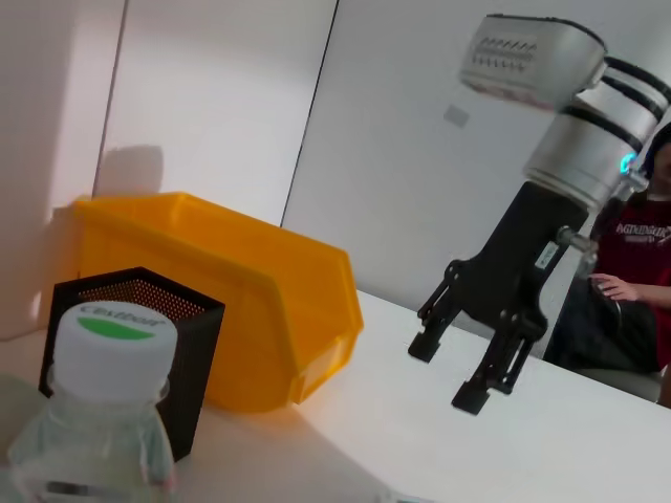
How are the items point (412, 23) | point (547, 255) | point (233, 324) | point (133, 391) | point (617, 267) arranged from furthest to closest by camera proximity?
1. point (617, 267)
2. point (412, 23)
3. point (233, 324)
4. point (547, 255)
5. point (133, 391)

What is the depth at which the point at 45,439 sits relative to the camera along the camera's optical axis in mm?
179

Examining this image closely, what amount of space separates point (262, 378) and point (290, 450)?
0.055 meters

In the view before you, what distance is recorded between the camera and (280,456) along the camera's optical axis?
452 mm

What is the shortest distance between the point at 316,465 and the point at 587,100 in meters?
0.295

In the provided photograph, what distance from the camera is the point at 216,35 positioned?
631 mm

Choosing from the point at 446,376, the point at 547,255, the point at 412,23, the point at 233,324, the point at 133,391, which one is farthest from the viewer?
the point at 412,23

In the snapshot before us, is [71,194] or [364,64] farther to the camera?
[364,64]

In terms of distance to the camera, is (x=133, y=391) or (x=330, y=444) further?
(x=330, y=444)

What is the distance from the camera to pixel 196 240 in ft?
1.989

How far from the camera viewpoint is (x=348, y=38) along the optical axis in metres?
0.851

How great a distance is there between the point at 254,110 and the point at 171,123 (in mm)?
153

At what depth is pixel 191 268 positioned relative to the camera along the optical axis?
0.467 metres

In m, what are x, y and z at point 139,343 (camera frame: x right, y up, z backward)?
(-0.050, -0.024, -0.171)

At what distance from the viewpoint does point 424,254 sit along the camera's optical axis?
2.831ft

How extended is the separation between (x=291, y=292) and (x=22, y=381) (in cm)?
26.1

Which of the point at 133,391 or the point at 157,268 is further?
the point at 157,268

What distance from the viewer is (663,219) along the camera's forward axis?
2008 millimetres

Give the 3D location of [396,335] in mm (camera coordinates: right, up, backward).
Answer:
(79, -94, -741)

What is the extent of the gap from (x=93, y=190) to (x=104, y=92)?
0.273ft

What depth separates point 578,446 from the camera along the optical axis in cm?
59.1

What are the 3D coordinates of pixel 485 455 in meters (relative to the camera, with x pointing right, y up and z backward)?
(0.129, -0.165, -0.529)

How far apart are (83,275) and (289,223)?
429 mm
